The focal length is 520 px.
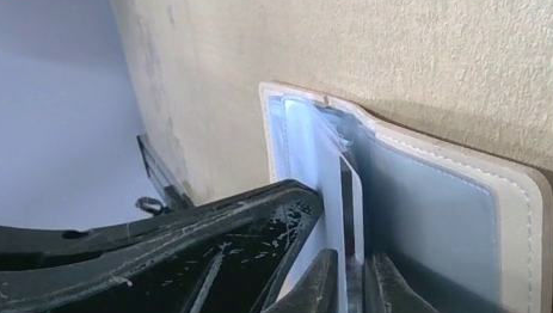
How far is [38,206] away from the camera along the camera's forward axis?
0.76 m

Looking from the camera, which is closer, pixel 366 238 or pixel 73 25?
pixel 366 238

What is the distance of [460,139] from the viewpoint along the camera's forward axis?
119 mm

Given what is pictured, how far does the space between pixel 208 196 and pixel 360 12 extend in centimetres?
31.4

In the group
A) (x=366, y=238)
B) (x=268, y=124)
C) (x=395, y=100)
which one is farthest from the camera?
(x=268, y=124)

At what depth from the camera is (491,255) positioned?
4.25 inches

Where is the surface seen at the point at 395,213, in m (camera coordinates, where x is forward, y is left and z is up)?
(0.144, -0.034, -0.016)

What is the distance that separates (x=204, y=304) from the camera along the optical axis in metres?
0.17

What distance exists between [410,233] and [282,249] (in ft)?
0.17

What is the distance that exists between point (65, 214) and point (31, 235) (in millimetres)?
629

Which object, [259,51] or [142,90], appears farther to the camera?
[142,90]

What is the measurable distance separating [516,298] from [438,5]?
0.07m

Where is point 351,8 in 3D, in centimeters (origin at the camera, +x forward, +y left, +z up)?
(15.1, -2.2, 4.2)

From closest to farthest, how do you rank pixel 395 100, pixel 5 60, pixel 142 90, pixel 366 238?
1. pixel 395 100
2. pixel 366 238
3. pixel 142 90
4. pixel 5 60

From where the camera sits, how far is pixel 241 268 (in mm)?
173

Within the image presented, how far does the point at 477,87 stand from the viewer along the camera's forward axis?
11.0 cm

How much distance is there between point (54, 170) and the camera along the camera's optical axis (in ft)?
2.47

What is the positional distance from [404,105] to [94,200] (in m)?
0.71

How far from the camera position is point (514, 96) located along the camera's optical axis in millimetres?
100

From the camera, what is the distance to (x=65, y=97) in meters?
0.73

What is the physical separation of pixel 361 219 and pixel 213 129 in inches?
8.27

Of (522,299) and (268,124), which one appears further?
(268,124)

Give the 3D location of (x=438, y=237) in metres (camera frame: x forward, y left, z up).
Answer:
(0.126, -0.041, -0.020)
